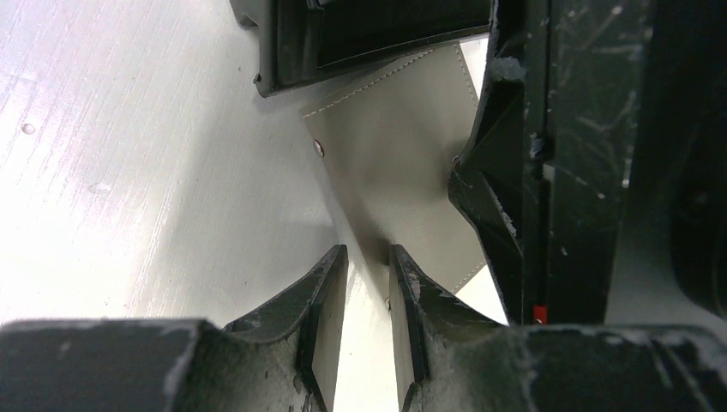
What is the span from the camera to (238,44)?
124 mm

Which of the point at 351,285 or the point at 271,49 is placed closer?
the point at 271,49

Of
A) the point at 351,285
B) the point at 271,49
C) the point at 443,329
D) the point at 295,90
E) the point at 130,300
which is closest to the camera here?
the point at 443,329

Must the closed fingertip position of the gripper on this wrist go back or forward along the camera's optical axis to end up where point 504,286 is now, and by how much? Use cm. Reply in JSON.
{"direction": "back", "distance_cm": 4.8}

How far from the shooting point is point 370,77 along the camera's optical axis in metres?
0.141

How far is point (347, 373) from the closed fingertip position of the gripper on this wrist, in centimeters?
5.5

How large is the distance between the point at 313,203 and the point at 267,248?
0.079 feet

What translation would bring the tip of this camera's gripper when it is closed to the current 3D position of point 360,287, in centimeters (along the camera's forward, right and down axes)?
(1.0, -0.2, 1.6)

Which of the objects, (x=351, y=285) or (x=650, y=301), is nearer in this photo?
(x=650, y=301)

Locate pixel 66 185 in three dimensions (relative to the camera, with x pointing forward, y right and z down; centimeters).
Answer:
(10.3, -8.5, -0.6)

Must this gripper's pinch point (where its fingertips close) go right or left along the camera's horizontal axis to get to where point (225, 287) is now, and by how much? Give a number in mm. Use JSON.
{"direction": "left", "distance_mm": 48}

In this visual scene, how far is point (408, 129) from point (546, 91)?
104mm

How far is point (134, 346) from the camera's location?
0.032 meters

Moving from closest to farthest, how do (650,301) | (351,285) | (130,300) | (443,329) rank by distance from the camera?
(650,301)
(443,329)
(130,300)
(351,285)

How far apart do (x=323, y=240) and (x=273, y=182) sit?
0.031 m

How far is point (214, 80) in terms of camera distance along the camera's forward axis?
12.1 cm

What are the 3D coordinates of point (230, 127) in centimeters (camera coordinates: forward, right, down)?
(12.5, -4.7, -2.7)

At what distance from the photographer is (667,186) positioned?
0.129 feet

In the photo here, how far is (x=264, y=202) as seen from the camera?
0.439 feet

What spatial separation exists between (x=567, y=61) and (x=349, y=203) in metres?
0.115

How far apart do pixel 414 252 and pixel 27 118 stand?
0.135 meters

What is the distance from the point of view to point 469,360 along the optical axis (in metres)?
0.043

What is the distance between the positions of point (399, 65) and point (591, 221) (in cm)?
11.7

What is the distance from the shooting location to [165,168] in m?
0.116

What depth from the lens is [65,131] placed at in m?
0.102

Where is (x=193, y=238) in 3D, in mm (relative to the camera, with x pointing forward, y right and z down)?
(122, -58, 10)

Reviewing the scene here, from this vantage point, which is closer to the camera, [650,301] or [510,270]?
[650,301]
